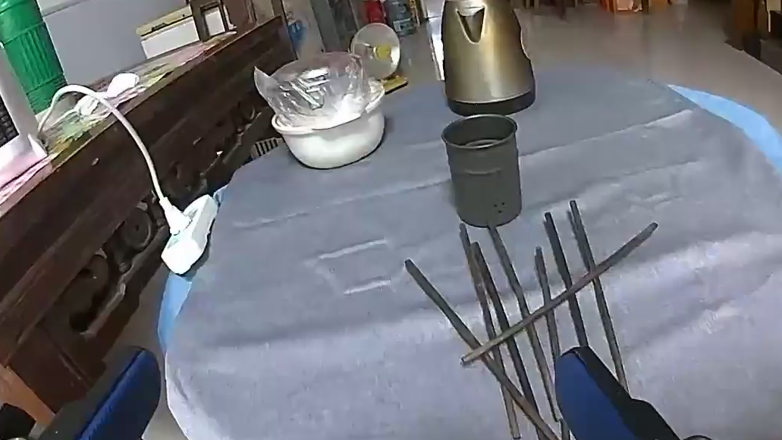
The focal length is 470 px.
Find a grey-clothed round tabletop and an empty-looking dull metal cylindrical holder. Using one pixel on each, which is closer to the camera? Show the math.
Grey-clothed round tabletop: at (356, 378), depth ≈ 36.6 cm
Empty-looking dull metal cylindrical holder: at (482, 171), depth ≈ 44.8 cm
Comparison: 36.6 < 44.8
Closer to the camera: grey-clothed round tabletop
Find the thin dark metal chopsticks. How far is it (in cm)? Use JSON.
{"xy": [532, 318], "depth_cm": 36.6}
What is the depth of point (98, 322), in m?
0.493
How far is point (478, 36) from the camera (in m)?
0.654
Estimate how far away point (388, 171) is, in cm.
64.4
